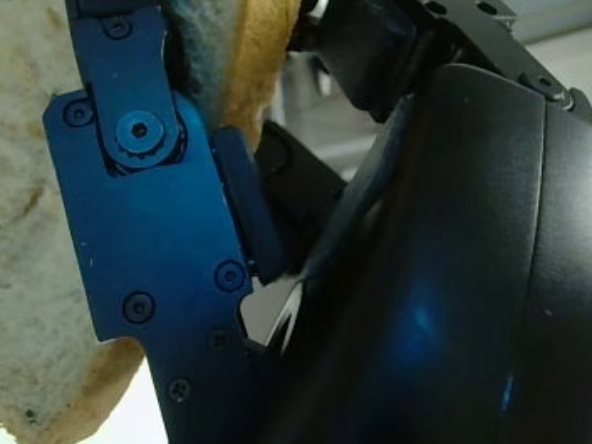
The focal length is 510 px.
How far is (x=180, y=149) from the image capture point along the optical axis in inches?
2.93

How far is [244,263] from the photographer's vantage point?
73 mm

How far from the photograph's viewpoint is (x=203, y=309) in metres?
0.072

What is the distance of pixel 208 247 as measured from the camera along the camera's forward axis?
0.073 meters

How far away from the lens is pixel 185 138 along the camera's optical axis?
0.074 meters

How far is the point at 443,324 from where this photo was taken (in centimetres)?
5.5

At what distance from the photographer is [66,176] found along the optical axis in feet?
0.238

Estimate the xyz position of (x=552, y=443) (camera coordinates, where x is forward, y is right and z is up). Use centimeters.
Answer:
(5.4, 2.6, -2.2)

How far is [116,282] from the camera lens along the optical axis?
0.072 m

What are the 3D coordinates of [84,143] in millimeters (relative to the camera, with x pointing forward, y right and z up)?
(73, -31, 12)

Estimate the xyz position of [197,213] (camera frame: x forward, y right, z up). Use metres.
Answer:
(0.073, -0.014, 0.001)

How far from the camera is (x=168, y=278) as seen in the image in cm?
7.2
